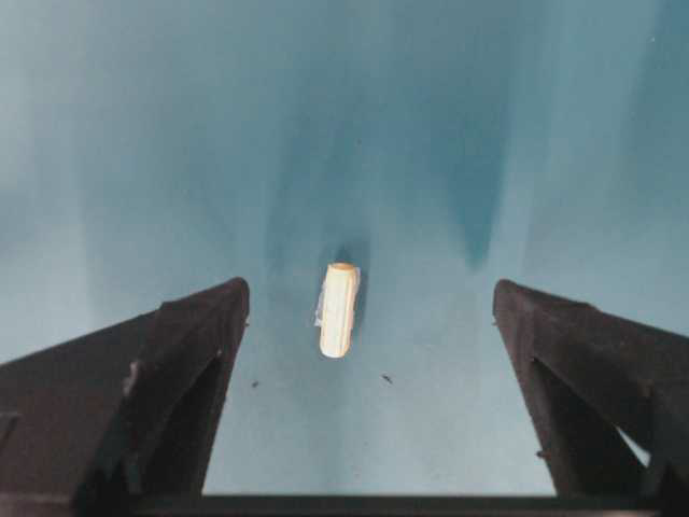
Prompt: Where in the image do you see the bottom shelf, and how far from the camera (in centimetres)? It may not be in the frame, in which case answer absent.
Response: absent

Prompt: Estimate the real-world distance between the surface at (494,130) and the surface at (296,433). (in centimetres)
Response: 10.1 centimeters

Prompt: Distance of the rod from the lens (centimetres)? It may not be in the frame, in which case answer absent.
Response: 18.2 centimeters

Prompt: Depth estimate for the case, please. (in centimetres)
It may not be in the frame, in which case answer absent.
Response: absent

Prompt: Let me know the depth of the surface at (138,309). (in centimetres)
Response: 19.3 centimeters

